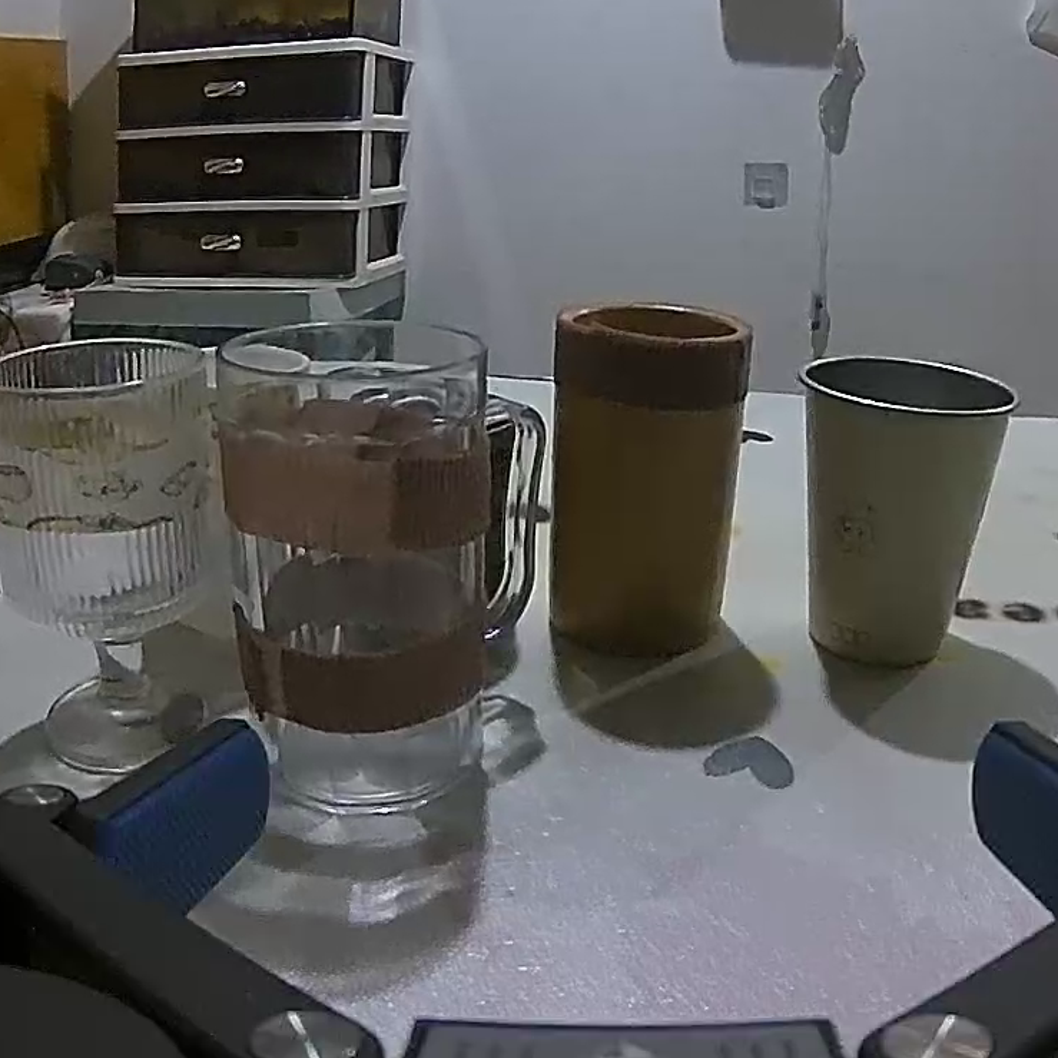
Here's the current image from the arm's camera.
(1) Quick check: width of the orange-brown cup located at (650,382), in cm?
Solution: about 6.4 cm
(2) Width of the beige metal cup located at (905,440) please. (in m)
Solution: about 0.061 m
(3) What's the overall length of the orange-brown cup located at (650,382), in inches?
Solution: about 5.0 in
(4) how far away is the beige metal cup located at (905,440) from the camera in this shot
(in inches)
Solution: about 13.4 in
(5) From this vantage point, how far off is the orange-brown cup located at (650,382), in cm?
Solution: about 34.8 cm
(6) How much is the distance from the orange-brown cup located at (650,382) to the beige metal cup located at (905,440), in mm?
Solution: about 85 mm
